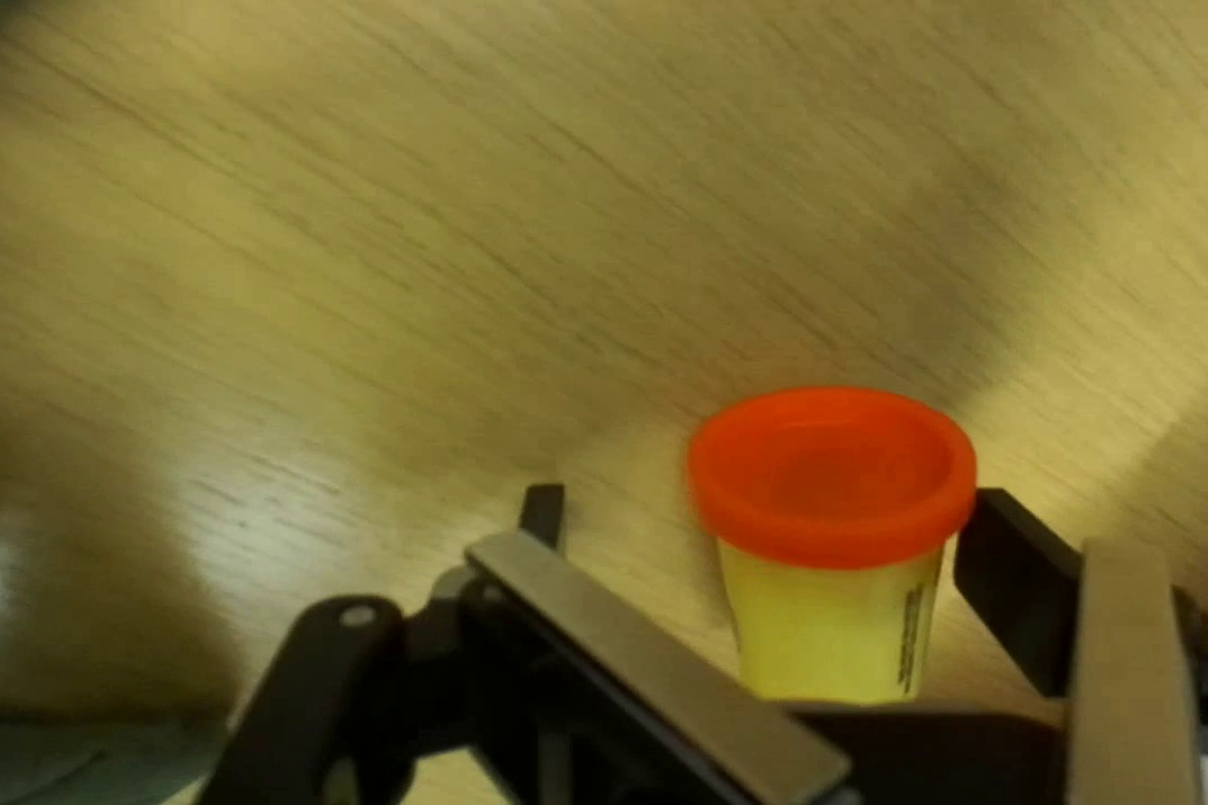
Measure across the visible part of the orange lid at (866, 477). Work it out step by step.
True size ~ 4.8 cm
Opposite edges: (690, 477), (975, 477)
Size in the image = 975 - 690 = 285 px
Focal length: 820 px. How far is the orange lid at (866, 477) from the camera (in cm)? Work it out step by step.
Depth = focal length * true size / size in the image = 820 * 4.8 / 285 = 13.8 cm
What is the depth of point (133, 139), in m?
0.130
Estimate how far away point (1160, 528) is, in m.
0.209
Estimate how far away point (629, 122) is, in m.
0.147
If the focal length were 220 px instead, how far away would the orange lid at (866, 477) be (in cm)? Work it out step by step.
Depth = focal length * true size / size in the image = 220 * 4.8 / 285 = 3.7 cm
